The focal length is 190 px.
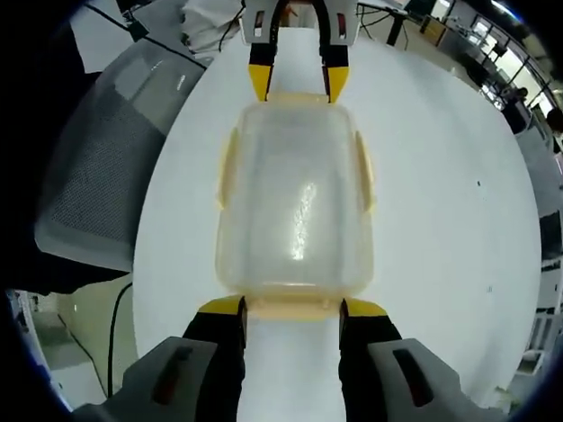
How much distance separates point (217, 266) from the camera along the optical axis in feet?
0.634

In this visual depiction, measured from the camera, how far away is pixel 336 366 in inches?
6.45

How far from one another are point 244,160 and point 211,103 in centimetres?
17.0

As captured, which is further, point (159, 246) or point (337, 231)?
point (159, 246)

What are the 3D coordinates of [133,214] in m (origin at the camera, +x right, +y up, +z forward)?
(-0.241, -0.004, 0.242)

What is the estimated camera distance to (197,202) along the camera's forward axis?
22.7cm

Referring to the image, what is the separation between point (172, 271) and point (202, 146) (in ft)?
0.581

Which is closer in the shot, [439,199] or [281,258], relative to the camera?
[281,258]

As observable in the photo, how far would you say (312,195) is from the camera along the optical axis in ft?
0.615

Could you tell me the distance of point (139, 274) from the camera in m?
0.204

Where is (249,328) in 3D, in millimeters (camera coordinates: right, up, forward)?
(-37, -132, 183)

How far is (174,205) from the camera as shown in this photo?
0.747ft

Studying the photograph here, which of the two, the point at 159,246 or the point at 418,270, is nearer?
the point at 418,270

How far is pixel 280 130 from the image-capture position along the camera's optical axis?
0.684 feet

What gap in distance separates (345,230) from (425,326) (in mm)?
190

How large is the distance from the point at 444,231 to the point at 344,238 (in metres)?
0.177

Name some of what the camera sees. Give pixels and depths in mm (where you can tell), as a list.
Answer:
- container [295, 202]: 186 mm
- chair [93, 175]

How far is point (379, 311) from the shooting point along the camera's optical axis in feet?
0.261
